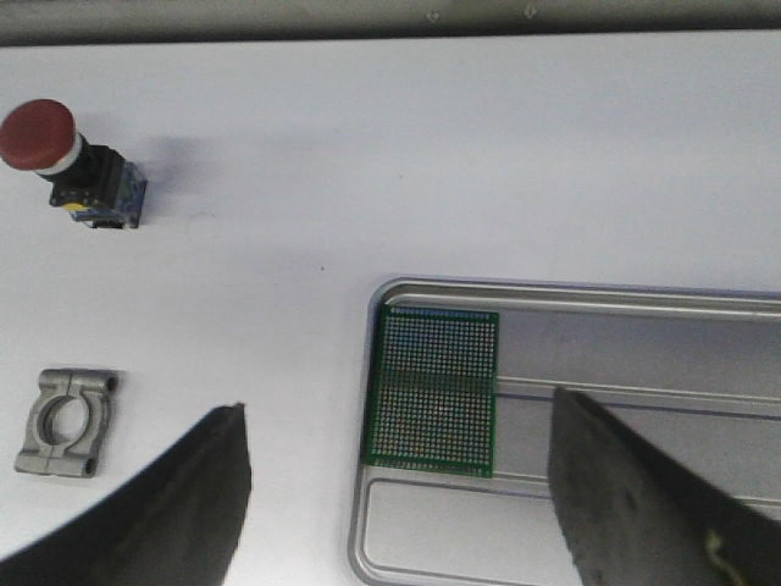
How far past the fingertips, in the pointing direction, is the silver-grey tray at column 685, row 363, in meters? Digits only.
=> 0.16
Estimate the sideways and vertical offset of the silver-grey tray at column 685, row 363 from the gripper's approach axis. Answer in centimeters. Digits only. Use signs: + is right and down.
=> (14, 7)
